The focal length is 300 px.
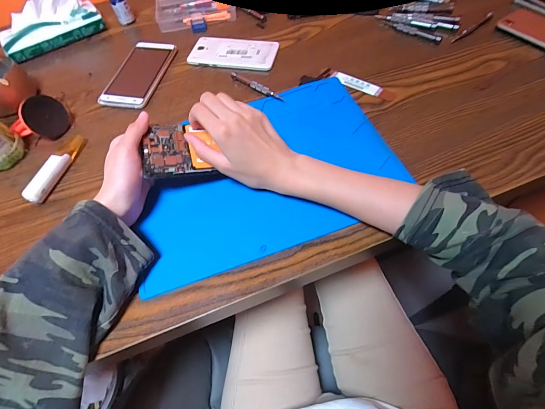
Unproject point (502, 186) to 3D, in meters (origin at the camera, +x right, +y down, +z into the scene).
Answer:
(0.257, -0.020, 0.334)

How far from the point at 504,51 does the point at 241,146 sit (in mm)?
456

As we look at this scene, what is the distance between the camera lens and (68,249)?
10.42 inches

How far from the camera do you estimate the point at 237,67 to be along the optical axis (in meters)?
0.476

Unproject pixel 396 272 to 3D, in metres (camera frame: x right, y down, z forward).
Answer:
(0.436, 0.241, 1.054)

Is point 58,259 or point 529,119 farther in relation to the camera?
point 529,119

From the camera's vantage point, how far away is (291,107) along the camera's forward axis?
422 mm

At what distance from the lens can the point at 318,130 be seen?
0.402 m

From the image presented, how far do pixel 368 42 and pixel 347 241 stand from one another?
1.179ft

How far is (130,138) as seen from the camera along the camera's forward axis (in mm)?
315

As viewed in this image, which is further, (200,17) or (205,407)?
(200,17)

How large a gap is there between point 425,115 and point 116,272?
16.39 inches

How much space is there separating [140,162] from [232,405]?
0.379 meters

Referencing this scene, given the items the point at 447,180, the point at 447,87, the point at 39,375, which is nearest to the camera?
the point at 39,375

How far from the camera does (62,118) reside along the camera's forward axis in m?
0.424

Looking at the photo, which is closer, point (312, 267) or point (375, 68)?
point (312, 267)

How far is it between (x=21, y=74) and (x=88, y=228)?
36.4 centimetres

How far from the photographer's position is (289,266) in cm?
30.5

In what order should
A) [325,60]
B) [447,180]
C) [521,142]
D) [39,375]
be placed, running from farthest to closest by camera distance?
1. [325,60]
2. [521,142]
3. [447,180]
4. [39,375]

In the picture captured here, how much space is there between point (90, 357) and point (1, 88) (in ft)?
1.371

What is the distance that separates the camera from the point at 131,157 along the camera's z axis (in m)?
0.309

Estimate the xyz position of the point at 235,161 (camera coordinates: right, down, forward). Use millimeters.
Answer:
(-39, -46, 317)

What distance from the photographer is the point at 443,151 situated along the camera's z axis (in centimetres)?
37.1
